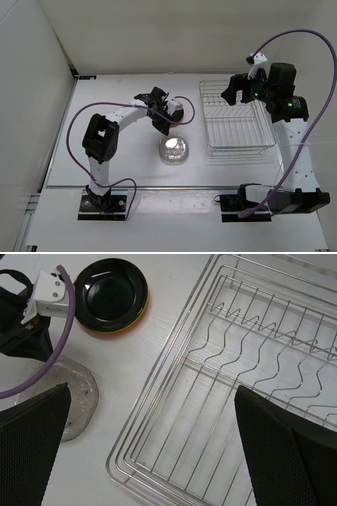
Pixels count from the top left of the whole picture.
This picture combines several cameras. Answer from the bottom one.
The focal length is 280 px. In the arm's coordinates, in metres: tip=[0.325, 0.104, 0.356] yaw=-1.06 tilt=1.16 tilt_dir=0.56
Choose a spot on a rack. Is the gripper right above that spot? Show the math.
Rack: at (177, 328)
Where the gripper would land: (182, 423)
Error right in the picture ~ -0.008 m
Error up in the picture ~ 0.174 m
Picture right, in the arm's axes = (cos(yaw), sin(yaw)) = (cos(-1.06), sin(-1.06)) = (0.489, -0.872)
Picture up, in the arm's axes = (-sin(yaw), cos(yaw)) = (0.872, 0.489)
Move = error right * picture right + error up * picture up = -0.008 * (0.489, -0.872) + 0.174 * (0.872, 0.489) = (0.148, 0.092) m
Target = tip + move = (0.325, 0.104) + (0.148, 0.092) = (0.473, 0.196) m
Distance to move = sqrt(0.148**2 + 0.092**2) = 0.174 m
Lined up (within 0.02 m)? 0.174 >= 0.02, so no
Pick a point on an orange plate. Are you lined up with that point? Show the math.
Orange plate: at (122, 328)
Where the gripper would land: (182, 423)
Error right in the picture ~ -0.107 m
Error up in the picture ~ 0.169 m
Picture right, in the arm's axes = (cos(yaw), sin(yaw)) = (cos(-1.06), sin(-1.06)) = (0.489, -0.872)
Picture up, in the arm's axes = (-sin(yaw), cos(yaw)) = (0.872, 0.489)
Move = error right * picture right + error up * picture up = -0.107 * (0.489, -0.872) + 0.169 * (0.872, 0.489) = (0.095, 0.176) m
Target = tip + move = (0.325, 0.104) + (0.095, 0.176) = (0.420, 0.280) m
Distance to move = sqrt(0.095**2 + 0.176**2) = 0.200 m
Lined up (within 0.02 m)? 0.200 >= 0.02, so no
